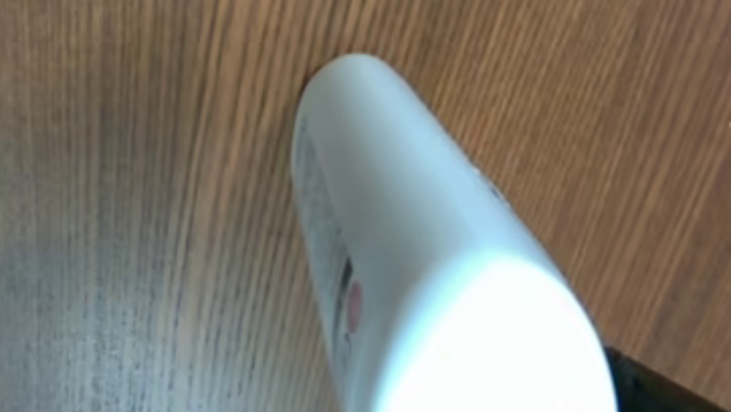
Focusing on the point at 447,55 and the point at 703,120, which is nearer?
the point at 447,55

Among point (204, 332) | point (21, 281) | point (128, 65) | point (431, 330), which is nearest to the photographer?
point (431, 330)

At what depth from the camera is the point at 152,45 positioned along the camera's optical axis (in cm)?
14.9

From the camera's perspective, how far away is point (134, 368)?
192 mm

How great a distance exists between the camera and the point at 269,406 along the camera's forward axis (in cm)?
21.0

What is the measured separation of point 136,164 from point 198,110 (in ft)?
0.072

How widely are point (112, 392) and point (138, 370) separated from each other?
0.012m

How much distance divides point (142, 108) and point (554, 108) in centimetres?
10.7

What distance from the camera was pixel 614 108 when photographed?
184mm

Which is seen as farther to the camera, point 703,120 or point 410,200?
point 703,120

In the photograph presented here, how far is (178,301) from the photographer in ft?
0.604

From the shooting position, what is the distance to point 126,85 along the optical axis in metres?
0.152

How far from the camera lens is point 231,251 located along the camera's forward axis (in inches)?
7.09

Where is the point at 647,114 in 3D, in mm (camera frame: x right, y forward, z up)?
(74, 187, 25)

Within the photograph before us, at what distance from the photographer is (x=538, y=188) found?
0.191 meters

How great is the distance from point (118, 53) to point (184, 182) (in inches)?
1.49

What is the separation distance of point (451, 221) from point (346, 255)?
0.018 metres

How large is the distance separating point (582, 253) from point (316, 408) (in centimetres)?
9.4

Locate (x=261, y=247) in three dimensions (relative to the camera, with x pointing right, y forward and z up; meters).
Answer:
(-0.029, 0.181, -0.011)

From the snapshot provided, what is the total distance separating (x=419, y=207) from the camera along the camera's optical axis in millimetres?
91

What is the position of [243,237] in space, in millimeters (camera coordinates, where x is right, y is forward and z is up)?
(-34, 179, -9)

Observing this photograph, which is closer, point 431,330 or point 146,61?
point 431,330

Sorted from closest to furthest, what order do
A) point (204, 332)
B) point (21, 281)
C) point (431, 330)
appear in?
point (431, 330) < point (21, 281) < point (204, 332)
